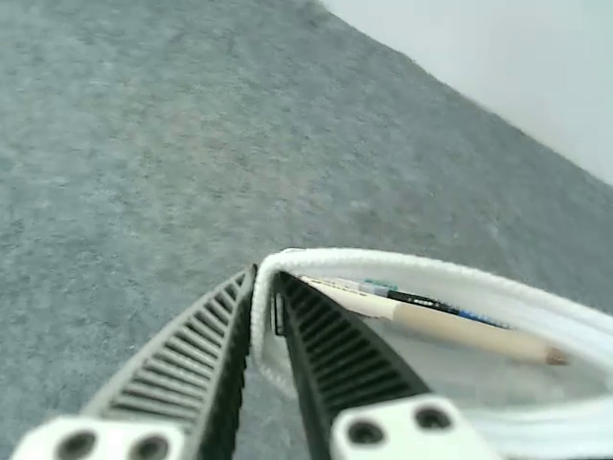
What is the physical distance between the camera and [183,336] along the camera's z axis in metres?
0.102

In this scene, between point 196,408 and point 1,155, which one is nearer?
point 196,408

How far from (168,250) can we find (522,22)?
347 mm

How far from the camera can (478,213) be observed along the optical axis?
1.298ft

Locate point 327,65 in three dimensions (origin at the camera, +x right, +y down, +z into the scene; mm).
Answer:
(20, -165, 424)

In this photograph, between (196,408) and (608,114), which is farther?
(608,114)

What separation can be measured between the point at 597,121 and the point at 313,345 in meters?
0.424

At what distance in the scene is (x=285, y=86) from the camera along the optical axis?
1.326 feet

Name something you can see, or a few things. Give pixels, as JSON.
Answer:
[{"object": "white pouch", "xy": [430, 269]}]

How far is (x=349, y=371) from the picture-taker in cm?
9.0

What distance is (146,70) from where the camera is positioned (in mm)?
373

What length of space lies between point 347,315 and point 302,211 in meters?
0.248

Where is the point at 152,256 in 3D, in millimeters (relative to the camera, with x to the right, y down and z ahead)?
(-110, 15, 310)

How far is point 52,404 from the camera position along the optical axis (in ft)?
0.857

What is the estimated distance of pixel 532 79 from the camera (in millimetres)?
403

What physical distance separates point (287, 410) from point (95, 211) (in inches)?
7.63

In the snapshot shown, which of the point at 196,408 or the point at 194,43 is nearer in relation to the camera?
the point at 196,408

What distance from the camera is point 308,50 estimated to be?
428mm
